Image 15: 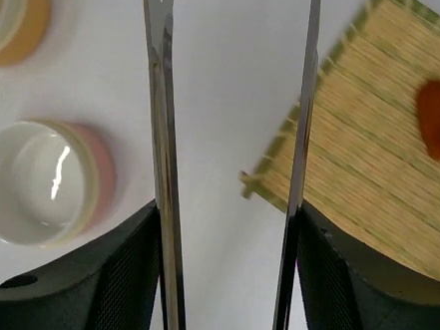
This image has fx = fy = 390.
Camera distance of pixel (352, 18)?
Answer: Around 0.326 metres
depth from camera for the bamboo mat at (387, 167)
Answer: Around 0.329 metres
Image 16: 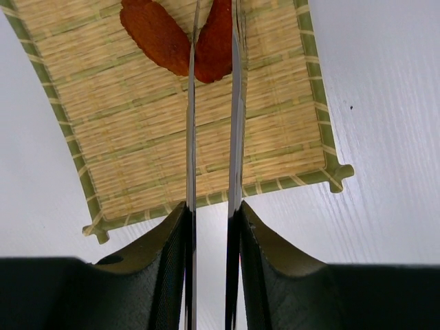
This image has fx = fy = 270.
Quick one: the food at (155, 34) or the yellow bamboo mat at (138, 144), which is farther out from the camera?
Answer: The yellow bamboo mat
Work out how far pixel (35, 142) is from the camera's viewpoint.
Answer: Around 0.239 metres
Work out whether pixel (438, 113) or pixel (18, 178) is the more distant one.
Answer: Pixel (18, 178)
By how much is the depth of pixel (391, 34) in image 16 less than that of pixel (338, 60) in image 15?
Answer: 0.143 metres
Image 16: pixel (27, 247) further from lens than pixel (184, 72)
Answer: Yes
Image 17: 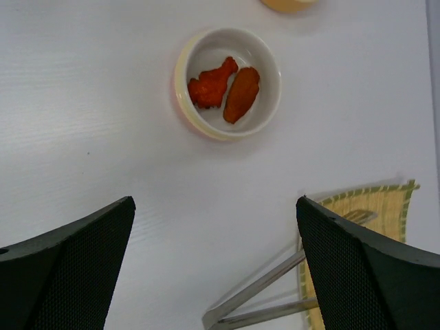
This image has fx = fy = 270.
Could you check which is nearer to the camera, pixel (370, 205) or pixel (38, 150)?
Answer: Pixel (38, 150)
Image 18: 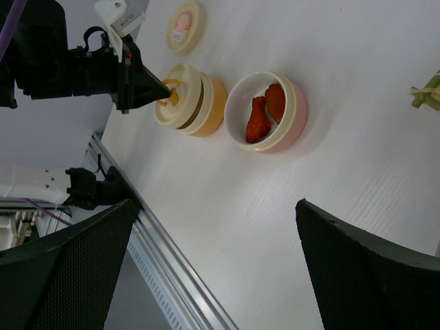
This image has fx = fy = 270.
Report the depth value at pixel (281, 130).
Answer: Around 0.353 metres
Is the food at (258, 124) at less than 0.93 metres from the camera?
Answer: Yes
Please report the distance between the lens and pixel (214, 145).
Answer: Around 0.499 metres
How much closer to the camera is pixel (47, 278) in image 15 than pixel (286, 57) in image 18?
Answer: 0.336 metres
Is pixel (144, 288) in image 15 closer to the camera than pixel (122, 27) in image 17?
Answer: Yes
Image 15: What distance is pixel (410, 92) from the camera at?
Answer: Around 0.322 metres
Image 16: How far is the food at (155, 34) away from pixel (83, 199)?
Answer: Around 0.162 metres
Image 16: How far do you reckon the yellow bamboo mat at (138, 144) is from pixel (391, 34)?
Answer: Around 0.207 metres
